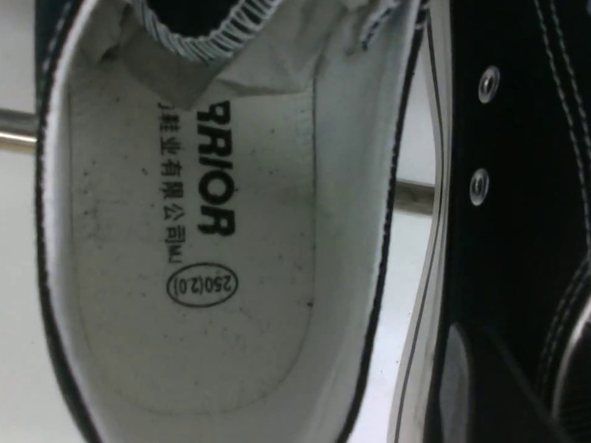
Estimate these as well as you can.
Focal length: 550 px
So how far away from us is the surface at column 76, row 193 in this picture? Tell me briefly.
The estimated depth of the surface at column 76, row 193 from the camera is 12.6 cm.
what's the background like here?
It's a plain whitish background with a shiny metal rod running across it.
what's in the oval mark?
The oval has 250(2.0) printed inside it.
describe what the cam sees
A close-up looking into a shoe with a pale printed insole and dark stitched edges, next to another black shoe with metal eyelets and a white sole edge.
